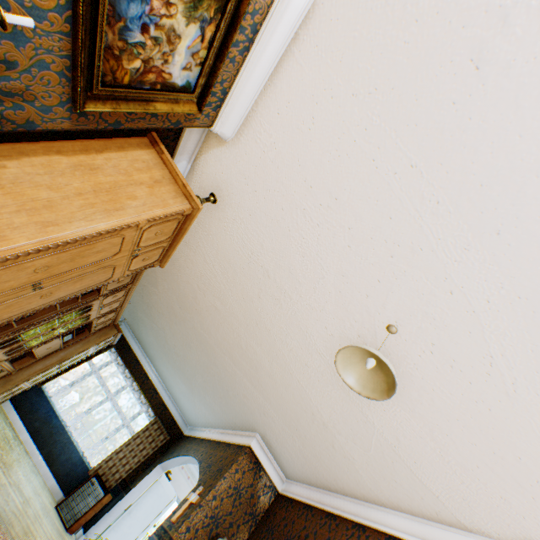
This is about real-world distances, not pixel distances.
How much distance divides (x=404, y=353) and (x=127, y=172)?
3.07 meters

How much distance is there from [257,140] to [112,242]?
5.54ft

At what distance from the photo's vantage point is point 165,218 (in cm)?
259

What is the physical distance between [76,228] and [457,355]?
126 inches

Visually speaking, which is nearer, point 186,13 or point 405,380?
point 186,13

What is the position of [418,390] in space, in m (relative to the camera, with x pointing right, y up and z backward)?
(1.43, -1.16, -2.61)

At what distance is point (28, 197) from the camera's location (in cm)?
193

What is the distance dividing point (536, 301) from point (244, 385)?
431cm

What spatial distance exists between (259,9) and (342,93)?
814 mm

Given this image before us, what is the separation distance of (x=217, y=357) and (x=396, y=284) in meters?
3.91

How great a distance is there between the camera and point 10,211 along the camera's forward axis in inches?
72.6

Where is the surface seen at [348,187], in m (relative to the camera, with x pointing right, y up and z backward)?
(0.67, 0.70, -2.30)

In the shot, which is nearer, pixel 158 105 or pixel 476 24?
pixel 476 24

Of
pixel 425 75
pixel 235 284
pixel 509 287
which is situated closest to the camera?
pixel 425 75

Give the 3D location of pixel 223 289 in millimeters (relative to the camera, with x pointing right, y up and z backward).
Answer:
(-726, -308, -4188)

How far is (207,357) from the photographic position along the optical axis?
5547mm

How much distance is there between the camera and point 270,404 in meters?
4.59

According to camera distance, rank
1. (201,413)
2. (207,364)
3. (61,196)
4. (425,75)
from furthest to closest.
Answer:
(201,413) > (207,364) > (61,196) > (425,75)

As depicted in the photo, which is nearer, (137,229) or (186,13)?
(186,13)

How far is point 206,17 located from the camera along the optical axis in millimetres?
1724

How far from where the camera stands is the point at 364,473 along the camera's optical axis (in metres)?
3.64

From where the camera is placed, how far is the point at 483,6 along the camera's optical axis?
1453 mm

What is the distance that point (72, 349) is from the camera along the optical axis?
6117 millimetres
